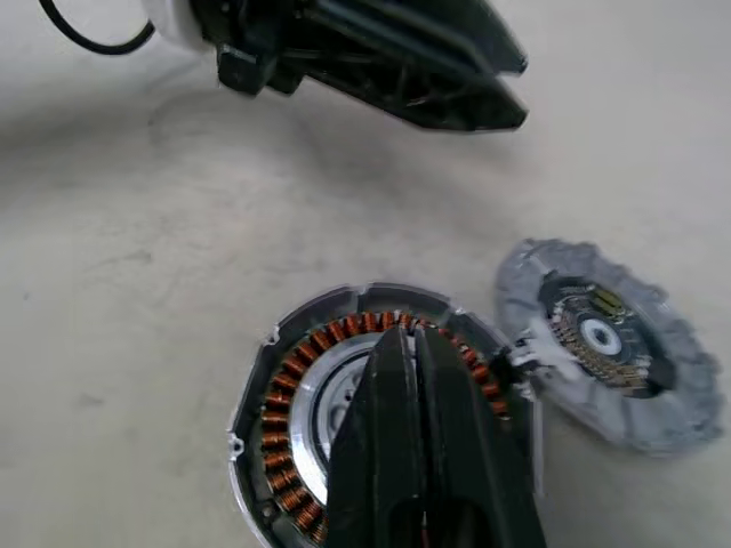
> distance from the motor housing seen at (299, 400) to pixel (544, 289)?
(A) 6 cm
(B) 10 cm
B
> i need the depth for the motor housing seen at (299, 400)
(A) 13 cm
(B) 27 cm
A
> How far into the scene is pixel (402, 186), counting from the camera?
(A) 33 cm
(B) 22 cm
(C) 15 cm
B
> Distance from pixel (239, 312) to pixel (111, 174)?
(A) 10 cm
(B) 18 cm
A
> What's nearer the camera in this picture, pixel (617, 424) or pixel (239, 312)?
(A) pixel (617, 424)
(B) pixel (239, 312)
A
